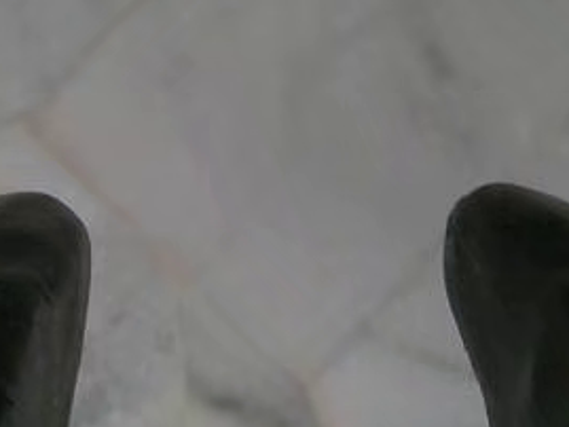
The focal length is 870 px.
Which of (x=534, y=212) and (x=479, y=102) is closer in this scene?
(x=534, y=212)

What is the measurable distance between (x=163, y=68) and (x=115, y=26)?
5.8cm

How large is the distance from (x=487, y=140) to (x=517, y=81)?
53 millimetres

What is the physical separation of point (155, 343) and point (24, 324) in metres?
0.61

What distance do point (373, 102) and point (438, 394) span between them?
0.23 meters

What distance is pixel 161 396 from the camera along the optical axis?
659mm

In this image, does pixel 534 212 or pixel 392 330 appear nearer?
pixel 534 212

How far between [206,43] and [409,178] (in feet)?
0.65

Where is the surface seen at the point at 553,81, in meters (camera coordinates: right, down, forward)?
(0.207, -0.103, 0.683)

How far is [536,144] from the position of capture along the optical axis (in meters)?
0.68

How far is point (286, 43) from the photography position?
695 millimetres

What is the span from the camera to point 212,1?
706 mm

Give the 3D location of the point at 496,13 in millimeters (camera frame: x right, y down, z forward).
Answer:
(166, -158, 691)

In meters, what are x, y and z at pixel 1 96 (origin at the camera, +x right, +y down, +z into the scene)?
(-0.238, -0.098, 0.703)

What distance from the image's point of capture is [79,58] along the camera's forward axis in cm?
70.5

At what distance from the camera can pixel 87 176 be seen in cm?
68.5

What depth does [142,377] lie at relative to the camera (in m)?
0.66

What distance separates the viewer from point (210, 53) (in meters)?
0.70

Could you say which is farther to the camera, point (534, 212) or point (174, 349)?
point (174, 349)

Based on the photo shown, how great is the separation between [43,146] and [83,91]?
5.6 cm

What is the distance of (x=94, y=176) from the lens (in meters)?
0.69
